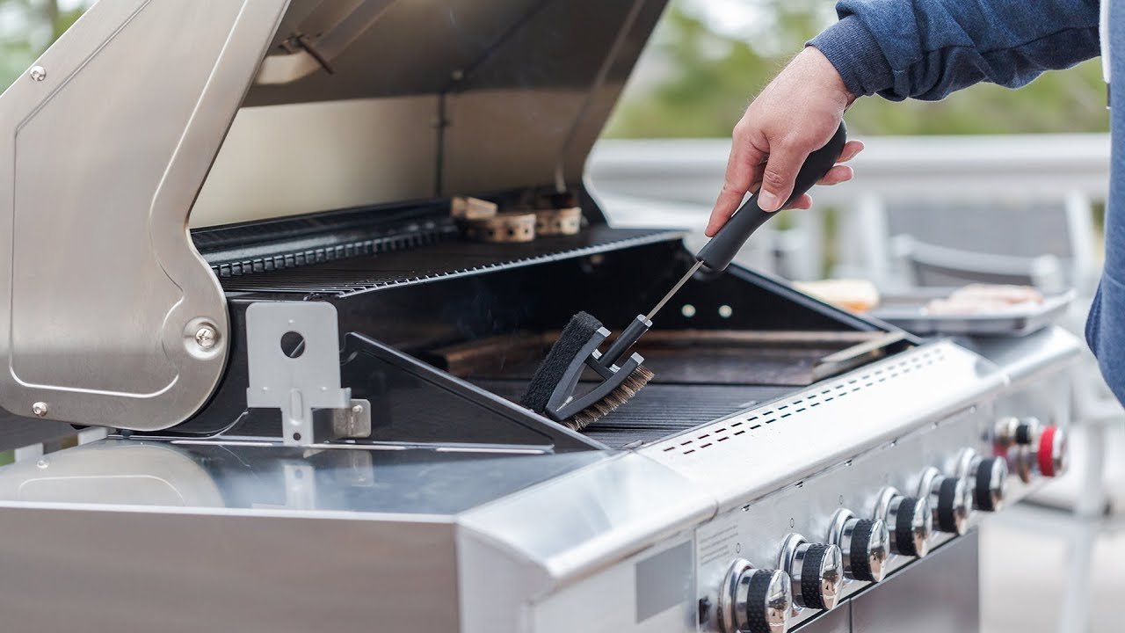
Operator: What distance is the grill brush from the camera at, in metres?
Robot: around 1.95 meters
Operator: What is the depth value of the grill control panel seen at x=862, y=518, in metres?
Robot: around 2.04 meters
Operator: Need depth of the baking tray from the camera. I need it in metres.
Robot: around 2.50 meters
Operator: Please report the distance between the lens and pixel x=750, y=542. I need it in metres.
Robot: around 1.88 meters
